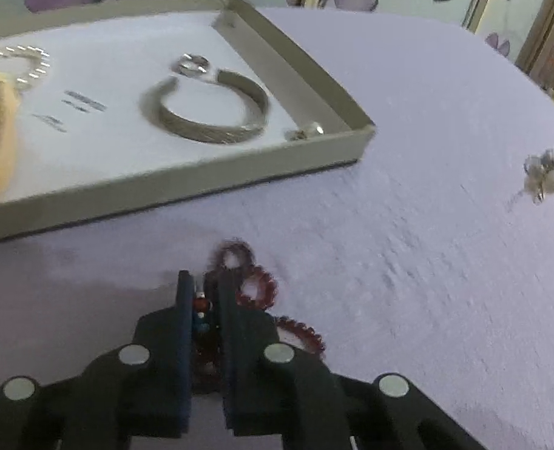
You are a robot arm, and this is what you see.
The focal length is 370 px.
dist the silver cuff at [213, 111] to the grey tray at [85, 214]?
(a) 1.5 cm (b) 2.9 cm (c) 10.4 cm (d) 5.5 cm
(c) 10.4 cm
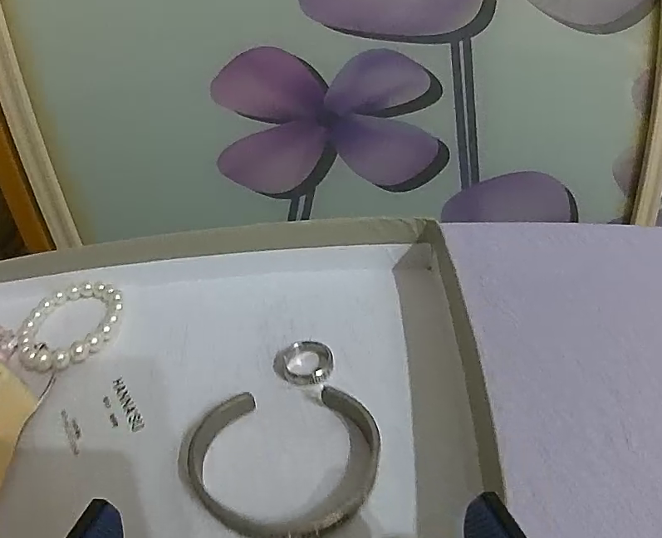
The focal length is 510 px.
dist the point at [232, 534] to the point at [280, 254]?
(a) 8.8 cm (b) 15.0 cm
(b) 15.0 cm
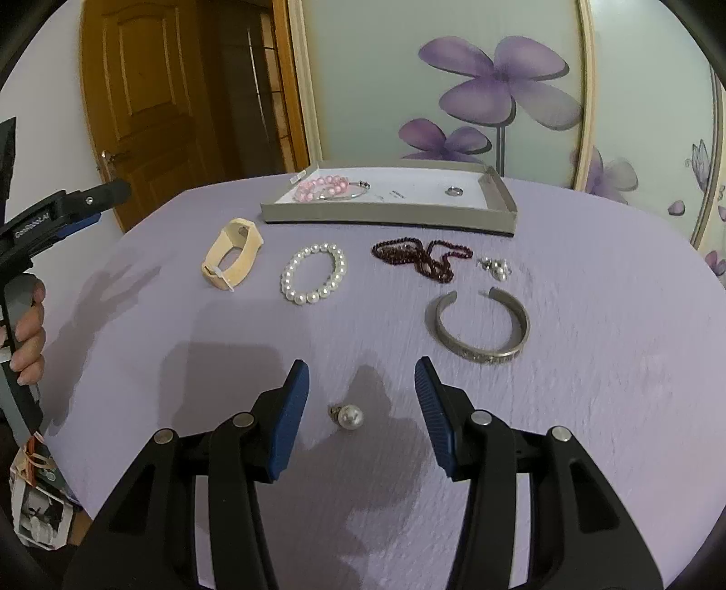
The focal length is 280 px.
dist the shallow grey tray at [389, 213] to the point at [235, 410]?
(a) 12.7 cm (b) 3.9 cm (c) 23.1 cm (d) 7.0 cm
(c) 23.1 cm
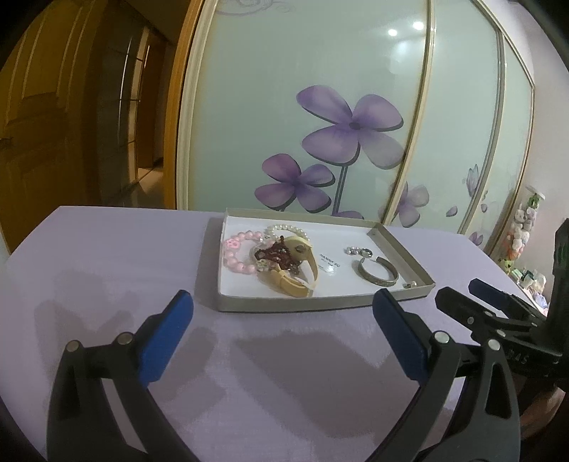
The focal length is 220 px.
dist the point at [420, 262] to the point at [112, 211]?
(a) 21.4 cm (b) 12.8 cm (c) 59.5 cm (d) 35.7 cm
(c) 59.5 cm
